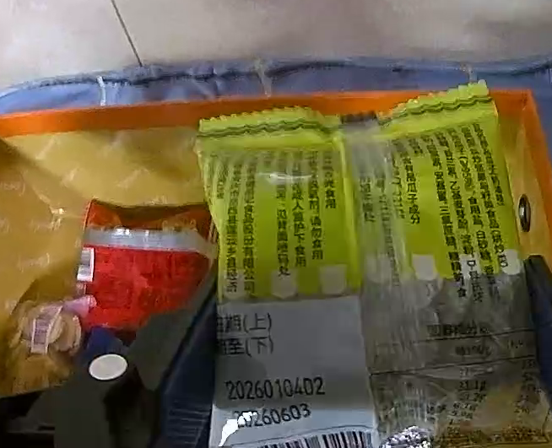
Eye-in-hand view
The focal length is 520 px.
### i need the depth for the lime-green snack packet near (354, 224)
Reply in plain English.
Roughly 106 mm from the viewpoint.

### i need the depth for the small golden snack near (42, 342)
Reply in plain English.
Roughly 288 mm from the viewpoint.

### i need the depth for the red packet near (143, 258)
Reply in plain English.
Roughly 310 mm from the viewpoint.

### i need the depth for point (435, 404)
Reply in plain English.
Roughly 94 mm from the viewpoint.

### i need the depth for point (219, 163)
Reply in plain English.
Roughly 119 mm from the viewpoint.

### i need the depth for point (505, 227)
Reply in plain English.
Roughly 103 mm from the viewpoint.

### How far off is point (97, 127) from whoever took this picture? Reply in plain English.
It's roughly 284 mm from the lens.

### please estimate depth for point (423, 35)
Reply in plain English.
Somewhere near 320 mm.

